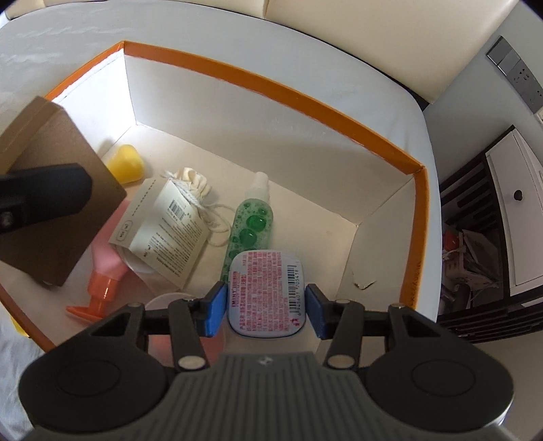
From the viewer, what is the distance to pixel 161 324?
0.270 ft

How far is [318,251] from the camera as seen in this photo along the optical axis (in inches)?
9.48

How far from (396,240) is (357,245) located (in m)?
0.07

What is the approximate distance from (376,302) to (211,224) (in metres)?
0.15

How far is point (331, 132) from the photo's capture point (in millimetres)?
178

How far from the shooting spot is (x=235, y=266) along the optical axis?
13.6 cm

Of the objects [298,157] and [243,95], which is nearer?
[243,95]

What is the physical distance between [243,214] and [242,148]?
0.259 ft

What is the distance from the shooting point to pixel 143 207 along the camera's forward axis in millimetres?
152

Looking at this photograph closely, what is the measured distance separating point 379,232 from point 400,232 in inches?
1.35

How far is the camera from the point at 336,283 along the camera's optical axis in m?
0.23

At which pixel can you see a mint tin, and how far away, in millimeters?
[266, 292], 128 millimeters

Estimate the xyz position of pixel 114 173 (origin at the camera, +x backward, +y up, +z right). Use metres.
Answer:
(-0.198, 0.050, -0.140)

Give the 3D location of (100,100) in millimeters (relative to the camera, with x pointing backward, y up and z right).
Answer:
(-181, 123, -160)

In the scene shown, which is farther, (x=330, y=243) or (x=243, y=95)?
(x=330, y=243)

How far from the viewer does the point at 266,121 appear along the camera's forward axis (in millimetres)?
194

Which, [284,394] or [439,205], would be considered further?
[439,205]

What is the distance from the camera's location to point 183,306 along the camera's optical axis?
0.292 feet
